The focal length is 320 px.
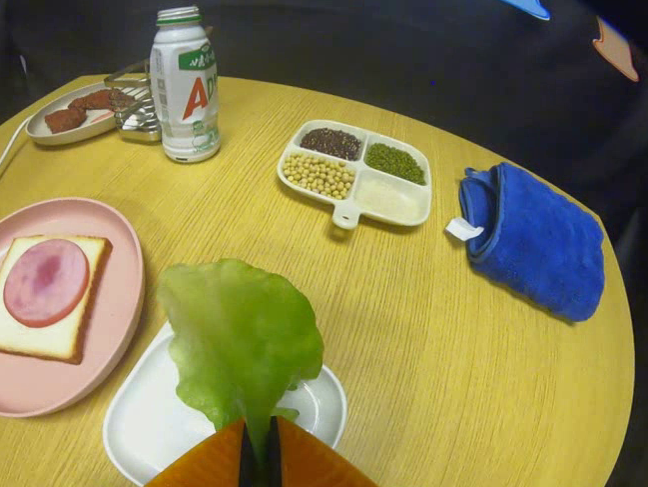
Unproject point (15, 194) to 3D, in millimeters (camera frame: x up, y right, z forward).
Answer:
(89, -364, 250)

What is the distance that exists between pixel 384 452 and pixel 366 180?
28.7cm

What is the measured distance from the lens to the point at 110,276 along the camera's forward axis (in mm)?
214

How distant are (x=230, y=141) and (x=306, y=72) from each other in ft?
0.989

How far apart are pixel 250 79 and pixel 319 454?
65.4 centimetres

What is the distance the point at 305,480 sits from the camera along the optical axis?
74 mm

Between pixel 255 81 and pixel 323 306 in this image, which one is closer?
pixel 323 306

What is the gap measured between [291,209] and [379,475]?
269mm

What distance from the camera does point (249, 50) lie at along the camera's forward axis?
0.499m

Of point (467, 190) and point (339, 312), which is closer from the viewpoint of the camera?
point (339, 312)

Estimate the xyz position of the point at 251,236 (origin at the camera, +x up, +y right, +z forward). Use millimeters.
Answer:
(7, -62, 272)

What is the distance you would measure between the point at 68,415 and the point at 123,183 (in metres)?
0.265

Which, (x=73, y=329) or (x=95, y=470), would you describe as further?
(x=73, y=329)

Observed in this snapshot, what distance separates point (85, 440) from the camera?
13.1 cm

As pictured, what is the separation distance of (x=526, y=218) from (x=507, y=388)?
0.191 m

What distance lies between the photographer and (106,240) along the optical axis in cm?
22.3

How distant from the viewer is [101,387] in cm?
16.2

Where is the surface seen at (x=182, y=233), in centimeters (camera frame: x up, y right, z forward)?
(1.2, -12.2, 26.1)

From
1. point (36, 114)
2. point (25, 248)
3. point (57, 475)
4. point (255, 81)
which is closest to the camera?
point (57, 475)

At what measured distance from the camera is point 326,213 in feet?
1.006

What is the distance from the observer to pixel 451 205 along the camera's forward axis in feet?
1.167

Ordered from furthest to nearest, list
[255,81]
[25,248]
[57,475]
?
[255,81]
[25,248]
[57,475]

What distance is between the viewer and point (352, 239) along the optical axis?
293 millimetres
